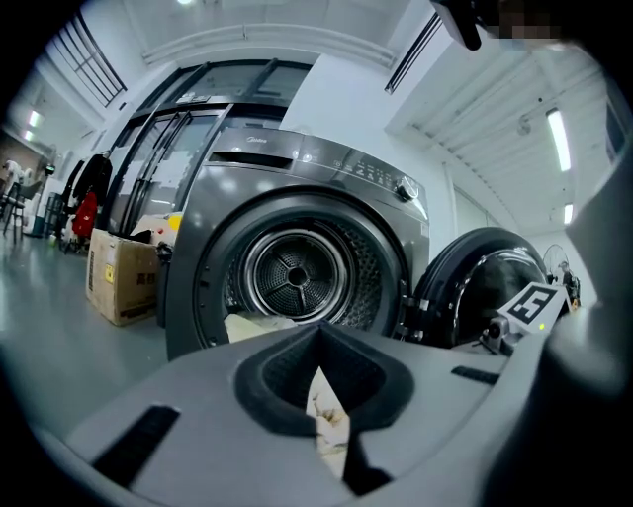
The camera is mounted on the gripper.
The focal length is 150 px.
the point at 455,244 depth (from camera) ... 27 centimeters
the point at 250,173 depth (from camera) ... 26 centimeters
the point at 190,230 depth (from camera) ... 23 centimeters
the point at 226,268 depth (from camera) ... 26 centimeters
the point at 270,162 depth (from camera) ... 27 centimeters
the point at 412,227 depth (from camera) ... 33 centimeters
